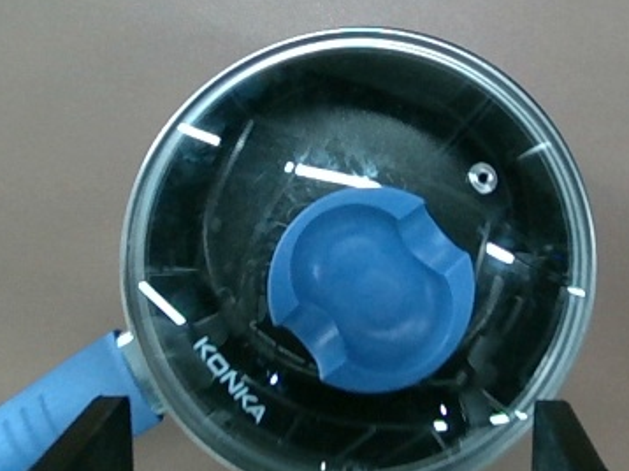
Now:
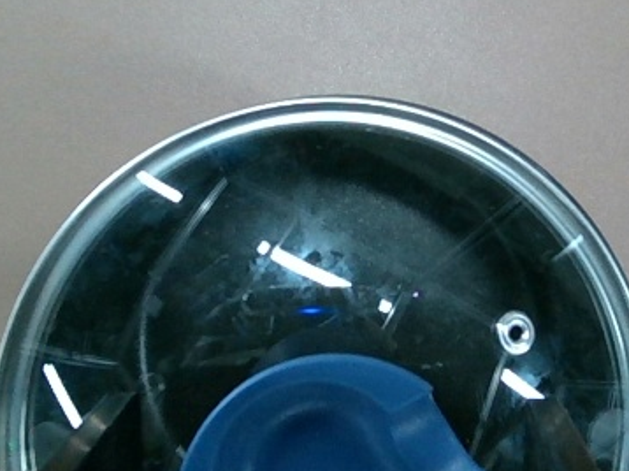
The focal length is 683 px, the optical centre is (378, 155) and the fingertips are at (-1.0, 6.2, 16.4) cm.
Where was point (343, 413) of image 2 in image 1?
[370, 223]
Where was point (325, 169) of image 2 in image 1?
[331, 99]
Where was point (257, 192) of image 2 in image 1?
[279, 125]
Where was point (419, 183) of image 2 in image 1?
[405, 102]
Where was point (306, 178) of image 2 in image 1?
[316, 108]
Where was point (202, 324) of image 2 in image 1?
[253, 236]
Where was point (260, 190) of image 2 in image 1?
[281, 123]
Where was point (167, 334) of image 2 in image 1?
[228, 244]
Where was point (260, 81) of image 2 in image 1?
[270, 36]
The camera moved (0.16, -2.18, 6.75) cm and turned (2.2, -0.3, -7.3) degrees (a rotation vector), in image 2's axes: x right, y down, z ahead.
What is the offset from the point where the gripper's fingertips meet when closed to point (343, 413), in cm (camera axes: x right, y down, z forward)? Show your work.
In image 1: (370, 223)
Lens distortion: small
Without the rotation = (370, 223) rotated by (-2.2, 0.3, 7.3) degrees = (363, 248)
Shift in y = 248 - 413 = -165 px
Pixels from centre = 248 - 155 = 93 px
Depth = (focal length × move down - pixels from centre × move ahead) / shift = (683 × (-2.18) - 93 × 6.75) / (-165) = (-1488.94 - 627.75) / (-165) = -2116.69 / (-165) = 12.8 cm
Right of the camera = (x - centre x) × depth / focal length = (343 - 378) × 12.8 / 683 = -0.7 cm
Down from the camera = (y - centre y) × depth / focal length = (413 - 155) × 12.8 / 683 = 4.8 cm
From the fingertips = (right, down, depth) - fingertips = (-0.7, 4.8, 12.8) - (-1.0, 6.2, 16.4) = (0.3, -1.4, -3.6) cm
Between the fingers? maybe
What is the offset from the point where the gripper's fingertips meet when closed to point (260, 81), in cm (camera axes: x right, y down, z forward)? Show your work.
In image 1: (270, 36)
Lens distortion: small
Without the rotation = (270, 36) rotated by (-2.2, 0.3, 7.3) degrees = (289, 50)
Shift in y = 50 - 81 = -31 px
Pixels from centre = 50 - 155 = -105 px
Depth = (focal length × move down - pixels from centre × move ahead) / shift = (683 × (-2.18) - (-105) × 6.75) / (-31) = (-1488.94 - (-708.75)) / (-31) = -780.19 / (-31) = 25.2 cm
Right of the camera = (x - centre x) × depth / focal length = (260 - 378) × 25.2 / 683 = -4.4 cm
Down from the camera = (y - centre y) × depth / focal length = (81 - 155) × 25.2 / 683 = -2.7 cm
From the fingertips = (right, down, depth) - fingertips = (-4.4, -2.7, 25.2) - (-1.0, 6.2, 16.4) = (-3.4, -8.9, 8.8) cm
Between the fingers? no
